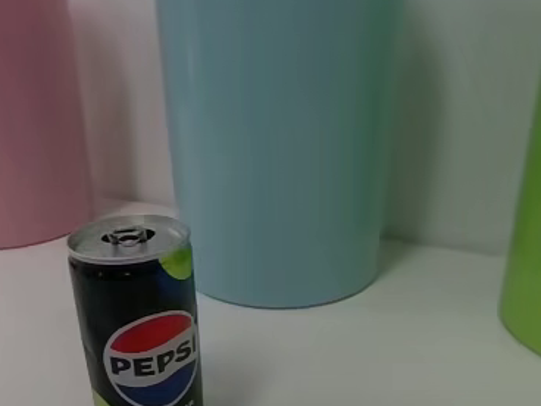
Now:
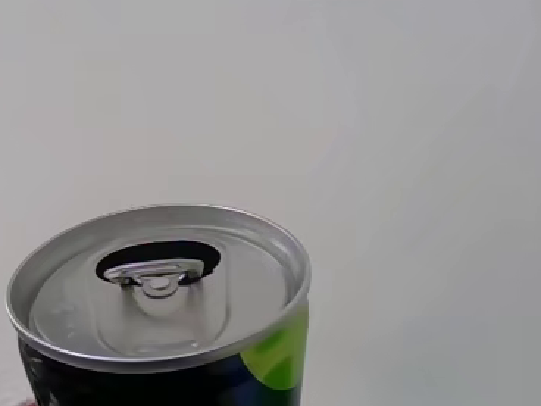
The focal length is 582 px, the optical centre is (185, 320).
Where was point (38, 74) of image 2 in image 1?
out of view
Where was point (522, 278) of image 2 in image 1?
out of view
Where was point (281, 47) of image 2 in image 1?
out of view
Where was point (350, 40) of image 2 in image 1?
out of view
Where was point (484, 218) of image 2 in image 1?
out of view
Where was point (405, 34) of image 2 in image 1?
out of view
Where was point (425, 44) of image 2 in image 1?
out of view
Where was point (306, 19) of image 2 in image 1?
out of view
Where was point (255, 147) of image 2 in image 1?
out of view
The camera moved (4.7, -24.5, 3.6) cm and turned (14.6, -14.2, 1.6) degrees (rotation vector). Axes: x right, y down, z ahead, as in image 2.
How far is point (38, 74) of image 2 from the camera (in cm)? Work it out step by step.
Same point in image 1: out of view, so can't triangulate
Depth by eye ≈ 56.5 cm
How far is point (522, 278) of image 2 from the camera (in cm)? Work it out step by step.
Same point in image 1: out of view, so can't triangulate
Depth by eye ≈ 31.4 cm
